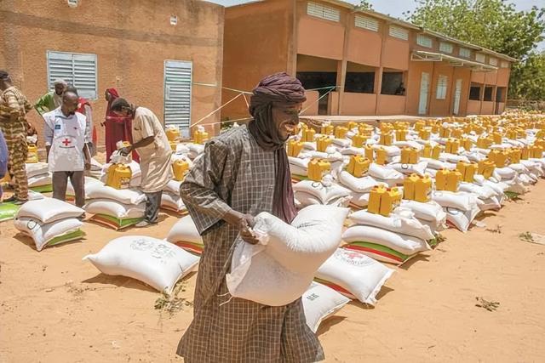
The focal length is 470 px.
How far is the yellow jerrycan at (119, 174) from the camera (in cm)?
519.1
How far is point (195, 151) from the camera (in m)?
7.691
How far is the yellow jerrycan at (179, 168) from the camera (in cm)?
583.6
